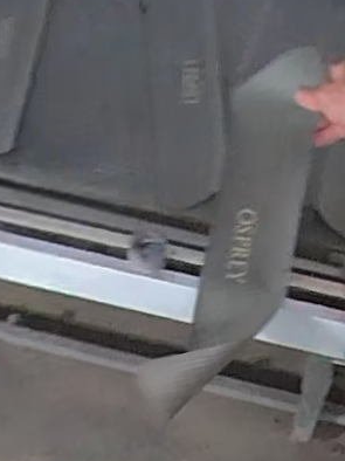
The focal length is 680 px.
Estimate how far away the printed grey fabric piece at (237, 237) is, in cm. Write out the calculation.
Opposite edges: (296, 47), (171, 417)
Real size ≈ 38.1 cm
Size in pixels = √((296 - 171)² + (417 - 47)²) = 391 px
Distance = focal length · real size / size in pixels = 680 · 38.1 / 391 = 66.3 cm
